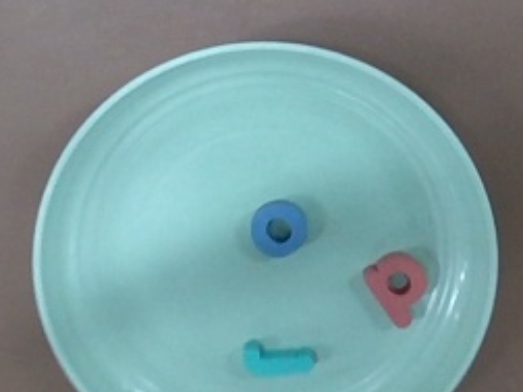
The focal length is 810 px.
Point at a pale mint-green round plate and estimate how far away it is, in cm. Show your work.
Pixel: (158, 287)
Edge pixels: (34, 261), (497, 261)
Size in pixels = 497 - 34 = 463 px
Real size ~ 19.9 cm
Depth = focal length * real size / size in pixels = 810 * 19.9 / 463 = 34.8 cm
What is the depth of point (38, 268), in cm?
34.4
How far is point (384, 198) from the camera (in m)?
0.359
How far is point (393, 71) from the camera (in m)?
0.353
